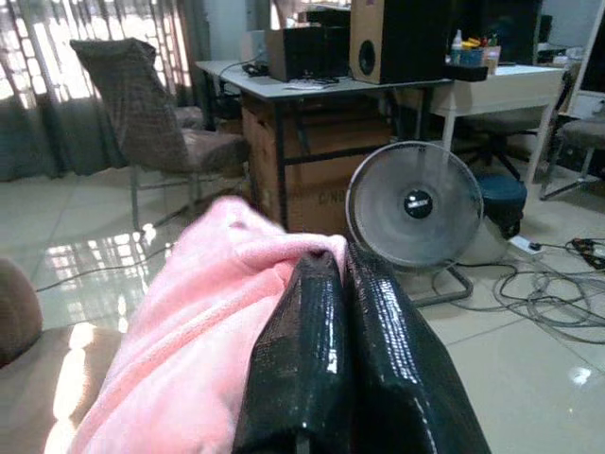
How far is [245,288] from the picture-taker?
109mm

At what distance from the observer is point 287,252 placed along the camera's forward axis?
0.348 feet

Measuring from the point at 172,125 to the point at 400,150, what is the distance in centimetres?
79.6

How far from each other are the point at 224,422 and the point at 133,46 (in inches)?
53.56

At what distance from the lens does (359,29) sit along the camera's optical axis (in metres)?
1.252

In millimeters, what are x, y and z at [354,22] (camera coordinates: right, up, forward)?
(166, 678, 1267)

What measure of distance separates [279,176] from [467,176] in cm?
60.7

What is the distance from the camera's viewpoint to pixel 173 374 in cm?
9.1

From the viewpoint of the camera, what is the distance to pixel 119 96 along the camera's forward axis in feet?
4.415

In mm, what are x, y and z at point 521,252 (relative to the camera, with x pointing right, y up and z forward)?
(835, -92, 1482)

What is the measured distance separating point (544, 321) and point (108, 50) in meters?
1.613

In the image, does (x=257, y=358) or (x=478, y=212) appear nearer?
(x=257, y=358)

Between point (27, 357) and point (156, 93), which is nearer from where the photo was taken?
point (27, 357)

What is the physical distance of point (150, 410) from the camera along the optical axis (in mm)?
84

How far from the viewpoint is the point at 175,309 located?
0.119m

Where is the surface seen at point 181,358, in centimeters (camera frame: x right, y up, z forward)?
(-3.0, -3.2, 9.5)

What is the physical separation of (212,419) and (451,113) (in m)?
1.449

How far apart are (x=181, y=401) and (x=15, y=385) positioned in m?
0.731

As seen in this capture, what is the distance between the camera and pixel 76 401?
0.581 metres

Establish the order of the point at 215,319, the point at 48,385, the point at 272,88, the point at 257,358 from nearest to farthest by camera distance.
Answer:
the point at 257,358, the point at 215,319, the point at 48,385, the point at 272,88

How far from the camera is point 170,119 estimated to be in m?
1.359

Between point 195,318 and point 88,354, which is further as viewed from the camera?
point 88,354

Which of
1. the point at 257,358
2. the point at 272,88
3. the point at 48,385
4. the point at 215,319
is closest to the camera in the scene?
the point at 257,358
